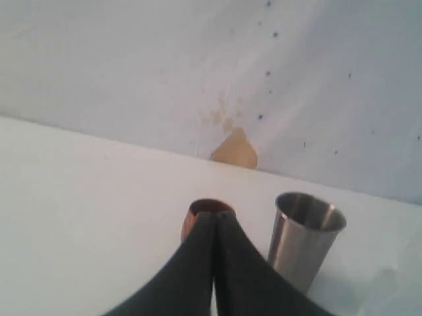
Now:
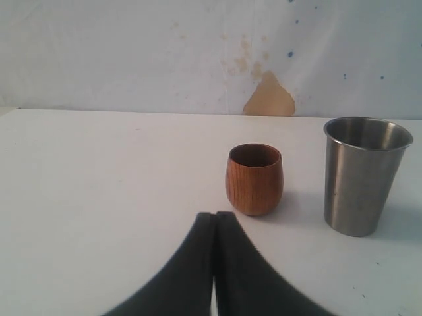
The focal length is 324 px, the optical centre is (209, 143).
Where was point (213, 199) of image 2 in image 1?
[169, 244]
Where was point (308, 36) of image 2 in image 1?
[278, 105]
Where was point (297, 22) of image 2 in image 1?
[270, 92]
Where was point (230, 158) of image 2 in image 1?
[190, 210]
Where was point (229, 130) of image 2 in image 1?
[194, 175]
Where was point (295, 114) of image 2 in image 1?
[256, 167]
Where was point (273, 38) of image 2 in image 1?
[248, 100]
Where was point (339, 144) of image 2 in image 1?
[285, 219]
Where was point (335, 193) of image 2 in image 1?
[276, 260]
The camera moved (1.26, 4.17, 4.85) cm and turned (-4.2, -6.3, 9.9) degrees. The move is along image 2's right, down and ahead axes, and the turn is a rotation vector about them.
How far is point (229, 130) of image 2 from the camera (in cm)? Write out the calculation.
In image 1: (194, 175)
Lens distortion: small
With the camera's turn undone = (194, 175) rotated by (4.2, 6.3, -9.9) degrees = (233, 150)
Disparity in y = 150 − 130 = 20 px
Pixels from centre = 150 − 143 = 7 px
Depth = (focal length × move down − pixels from centre × move ahead) ÷ disparity = (324 × 4.17 − 7 × 4.85) ÷ 20 = (1351.08 − 33.95) ÷ 20 = 1317.13 ÷ 20 = 65.9 cm
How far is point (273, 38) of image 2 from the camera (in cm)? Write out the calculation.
In image 1: (248, 100)
Lens distortion: small
With the camera's turn undone = (248, 100) rotated by (4.2, 6.3, -9.9) degrees = (275, 65)
Disparity in y = 65 − 38 = 27 px
Pixels from centre = 65 − 143 = -78 px
Depth = (focal length × move down − pixels from centre × move ahead) ÷ disparity = (324 × 4.17 − (-78) × 4.85) ÷ 27 = (1351.08 − (-378.3)) ÷ 27 = 1729.38 ÷ 27 = 64.1 cm
